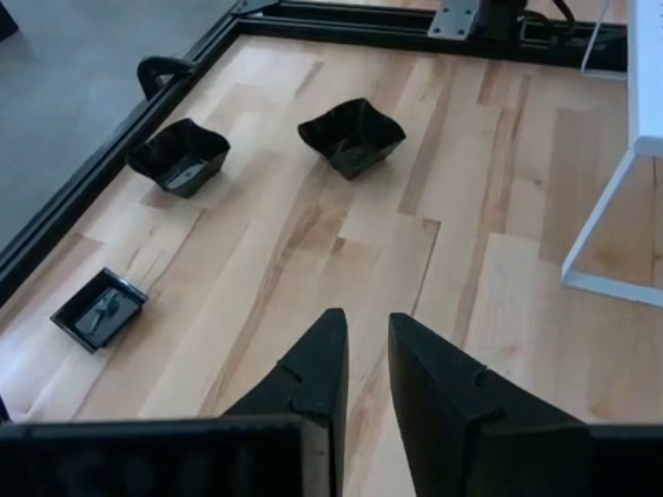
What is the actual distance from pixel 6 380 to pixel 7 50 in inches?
121.12

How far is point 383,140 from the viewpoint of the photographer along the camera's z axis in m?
0.468

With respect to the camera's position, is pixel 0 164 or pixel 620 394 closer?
pixel 620 394

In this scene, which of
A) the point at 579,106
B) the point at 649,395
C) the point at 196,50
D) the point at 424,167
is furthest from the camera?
the point at 196,50

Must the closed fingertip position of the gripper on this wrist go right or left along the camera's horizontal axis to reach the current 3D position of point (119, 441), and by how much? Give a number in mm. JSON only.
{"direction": "left", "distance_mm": 27}

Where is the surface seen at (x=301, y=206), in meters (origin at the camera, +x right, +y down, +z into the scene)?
(-0.030, -0.042, 0.448)

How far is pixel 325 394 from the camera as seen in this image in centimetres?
6.7

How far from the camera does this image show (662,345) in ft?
1.080

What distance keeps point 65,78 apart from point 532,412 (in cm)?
289.1

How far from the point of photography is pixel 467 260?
39.1cm

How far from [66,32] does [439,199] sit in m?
3.087

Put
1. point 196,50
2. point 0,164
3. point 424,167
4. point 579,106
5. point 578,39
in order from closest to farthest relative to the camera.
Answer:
point 424,167, point 579,106, point 578,39, point 196,50, point 0,164

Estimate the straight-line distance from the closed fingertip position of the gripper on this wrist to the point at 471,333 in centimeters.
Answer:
26.5

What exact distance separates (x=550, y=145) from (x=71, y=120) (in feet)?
7.535

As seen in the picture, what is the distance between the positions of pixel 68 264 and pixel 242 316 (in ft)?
0.636

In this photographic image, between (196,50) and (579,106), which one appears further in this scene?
(196,50)

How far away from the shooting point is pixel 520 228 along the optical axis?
40.6 cm

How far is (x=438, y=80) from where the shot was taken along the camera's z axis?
0.550 m

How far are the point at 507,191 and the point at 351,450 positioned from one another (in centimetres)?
28.1

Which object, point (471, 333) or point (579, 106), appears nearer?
point (471, 333)

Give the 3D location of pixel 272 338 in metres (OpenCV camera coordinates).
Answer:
(-0.048, 0.074, 0.365)

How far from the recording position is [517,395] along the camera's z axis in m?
0.066

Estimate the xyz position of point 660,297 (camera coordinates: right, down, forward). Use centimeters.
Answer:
(26.1, 3.9, 35.1)

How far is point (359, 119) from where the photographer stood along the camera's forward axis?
1.595 ft

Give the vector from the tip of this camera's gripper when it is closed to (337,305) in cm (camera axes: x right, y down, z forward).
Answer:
(-0.5, 2.8, 26.7)

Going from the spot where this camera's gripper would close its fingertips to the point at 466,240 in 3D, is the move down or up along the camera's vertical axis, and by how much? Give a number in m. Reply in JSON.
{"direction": "up", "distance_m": 0.027}

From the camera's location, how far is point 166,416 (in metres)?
0.334
